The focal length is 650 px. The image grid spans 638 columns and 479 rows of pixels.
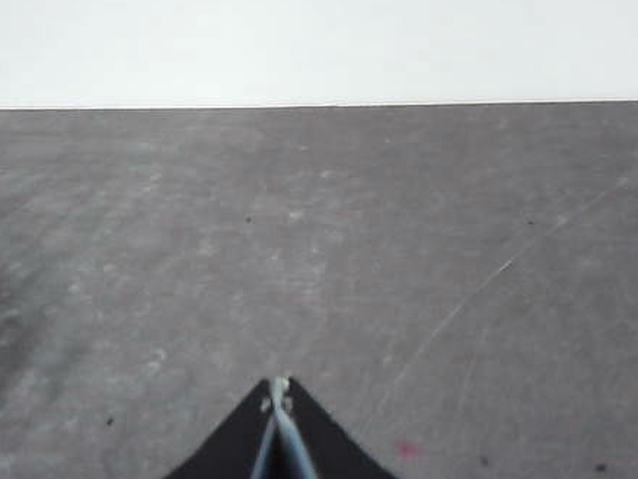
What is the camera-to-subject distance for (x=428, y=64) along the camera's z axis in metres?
0.756

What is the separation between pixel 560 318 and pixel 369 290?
0.119 m

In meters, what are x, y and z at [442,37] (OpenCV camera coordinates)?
(0.133, -0.221, 0.740)

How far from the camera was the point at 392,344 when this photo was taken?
396 millimetres

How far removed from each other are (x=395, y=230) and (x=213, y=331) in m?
0.176

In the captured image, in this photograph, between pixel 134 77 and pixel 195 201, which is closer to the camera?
pixel 195 201

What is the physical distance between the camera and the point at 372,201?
0.561 meters

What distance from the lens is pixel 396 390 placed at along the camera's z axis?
0.362m

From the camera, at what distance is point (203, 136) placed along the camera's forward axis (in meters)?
0.719

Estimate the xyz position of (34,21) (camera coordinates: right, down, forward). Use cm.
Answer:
(-34.0, -26.1, 78.2)

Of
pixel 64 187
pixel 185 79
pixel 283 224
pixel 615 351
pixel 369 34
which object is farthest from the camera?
pixel 185 79

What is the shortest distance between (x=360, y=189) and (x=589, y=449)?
0.312 m

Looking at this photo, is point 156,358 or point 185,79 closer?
point 156,358

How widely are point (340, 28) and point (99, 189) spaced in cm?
32.8

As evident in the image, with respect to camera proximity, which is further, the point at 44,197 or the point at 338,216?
the point at 44,197

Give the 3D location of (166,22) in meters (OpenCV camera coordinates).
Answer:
(-0.177, -0.252, 0.767)

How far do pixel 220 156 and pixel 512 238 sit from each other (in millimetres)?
305

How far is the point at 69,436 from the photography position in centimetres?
33.9

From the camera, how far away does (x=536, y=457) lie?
31.9 cm

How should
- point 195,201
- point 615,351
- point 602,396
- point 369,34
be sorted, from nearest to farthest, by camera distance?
point 602,396 < point 615,351 < point 195,201 < point 369,34

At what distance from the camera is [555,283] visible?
0.446 metres

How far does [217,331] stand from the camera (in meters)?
0.414
